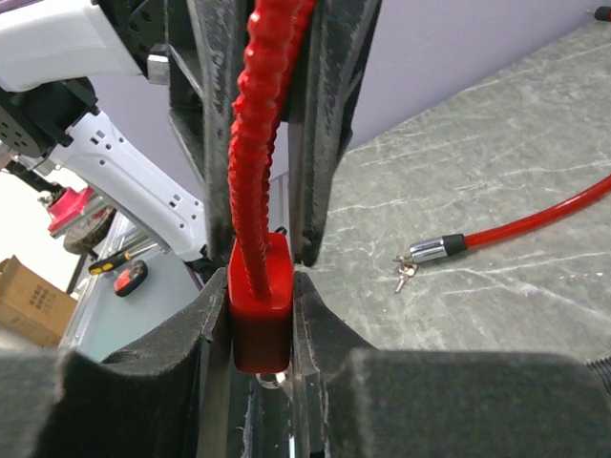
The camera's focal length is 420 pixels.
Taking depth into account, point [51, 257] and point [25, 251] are twenty centimetres apart.
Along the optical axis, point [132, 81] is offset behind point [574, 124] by fifteen centimetres.
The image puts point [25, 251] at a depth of two hundred ninety-two centimetres.
